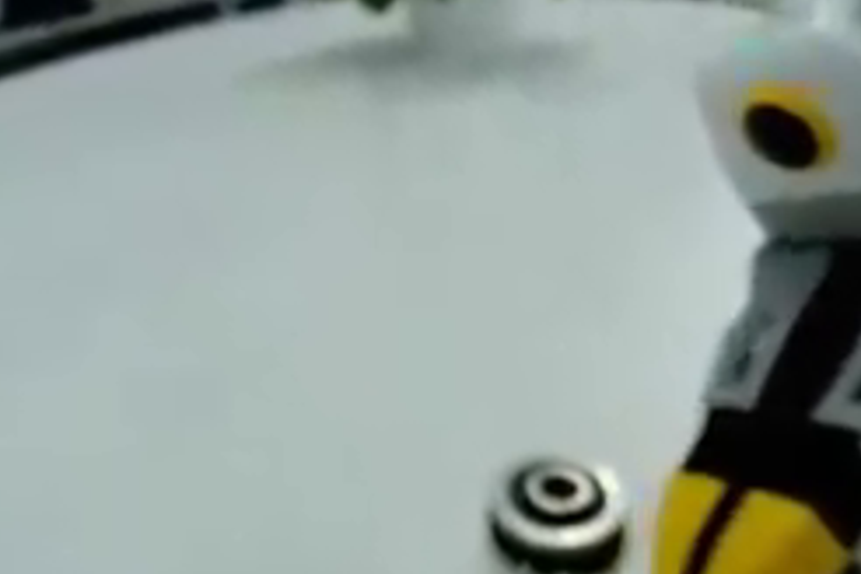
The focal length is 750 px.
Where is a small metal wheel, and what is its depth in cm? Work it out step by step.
Pixel: (551, 512)
Opposite edges: (488, 519), (624, 519)
Size in pixels = 624 - 488 = 136 px
True size ≈ 4.1 cm
Distance from the camera = focal length × true size / size in pixels = 750 × 4.1 / 136 = 22.6 cm
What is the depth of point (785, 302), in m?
0.211
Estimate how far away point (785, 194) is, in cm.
19.5
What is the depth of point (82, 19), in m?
1.842
